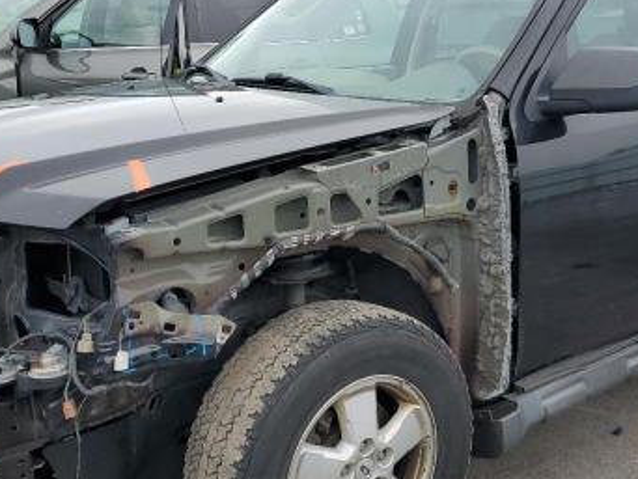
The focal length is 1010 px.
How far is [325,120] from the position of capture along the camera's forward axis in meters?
2.82

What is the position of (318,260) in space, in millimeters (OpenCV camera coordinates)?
(-2, 58, 2852)

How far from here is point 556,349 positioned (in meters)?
3.29

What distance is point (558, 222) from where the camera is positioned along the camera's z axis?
10.2 feet

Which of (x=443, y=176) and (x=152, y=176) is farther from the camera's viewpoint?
(x=443, y=176)

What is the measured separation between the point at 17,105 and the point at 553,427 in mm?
2394

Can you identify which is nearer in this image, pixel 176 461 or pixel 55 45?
pixel 176 461

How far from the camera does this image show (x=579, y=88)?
2.94 m

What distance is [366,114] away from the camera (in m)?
2.89

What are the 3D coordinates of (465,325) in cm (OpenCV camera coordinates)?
(45, 26, 307)

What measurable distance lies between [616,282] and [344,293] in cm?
100

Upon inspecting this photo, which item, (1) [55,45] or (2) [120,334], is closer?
(2) [120,334]

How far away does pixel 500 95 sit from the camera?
3008mm

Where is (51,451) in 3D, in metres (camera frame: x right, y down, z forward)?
(-0.65, 0.52, 2.52)

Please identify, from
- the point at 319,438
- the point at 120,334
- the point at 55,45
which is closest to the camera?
the point at 120,334

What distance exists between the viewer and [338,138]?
2.69 metres

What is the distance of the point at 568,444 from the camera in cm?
394

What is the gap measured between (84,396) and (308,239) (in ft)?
2.17

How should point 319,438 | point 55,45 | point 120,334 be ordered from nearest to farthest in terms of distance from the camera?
point 120,334 < point 319,438 < point 55,45

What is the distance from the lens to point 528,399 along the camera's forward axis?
3.17 meters

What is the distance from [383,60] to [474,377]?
1118mm

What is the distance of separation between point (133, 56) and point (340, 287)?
4.48m

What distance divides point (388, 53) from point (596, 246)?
0.96 metres
